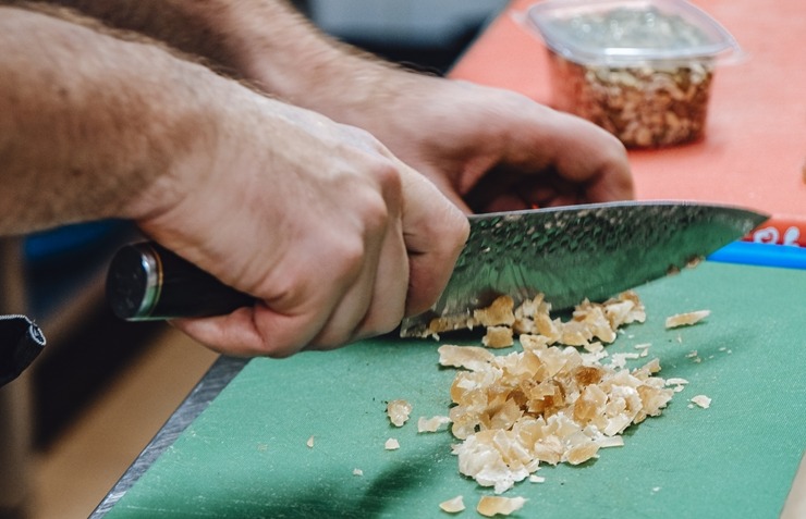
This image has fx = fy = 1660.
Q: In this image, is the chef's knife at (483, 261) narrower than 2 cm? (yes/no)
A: no
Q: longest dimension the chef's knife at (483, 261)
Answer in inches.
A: 12.1 in
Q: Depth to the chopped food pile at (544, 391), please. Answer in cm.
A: 70.8 cm
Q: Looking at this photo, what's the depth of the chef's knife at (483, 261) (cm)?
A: 75.4 cm
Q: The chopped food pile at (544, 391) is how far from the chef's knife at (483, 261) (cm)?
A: 7.5 cm
